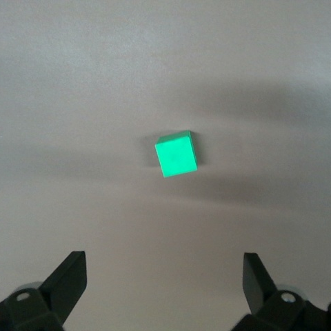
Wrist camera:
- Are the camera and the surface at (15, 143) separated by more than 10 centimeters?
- Yes
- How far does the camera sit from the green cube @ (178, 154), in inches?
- 10.0 inches from the camera.
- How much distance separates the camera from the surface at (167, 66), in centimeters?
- It's 26.7 centimeters away.
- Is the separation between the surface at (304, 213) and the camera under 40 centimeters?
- Yes
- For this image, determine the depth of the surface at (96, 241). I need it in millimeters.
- It's about 339 millimeters away.
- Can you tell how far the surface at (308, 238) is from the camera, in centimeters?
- 30.5 centimeters, roughly.
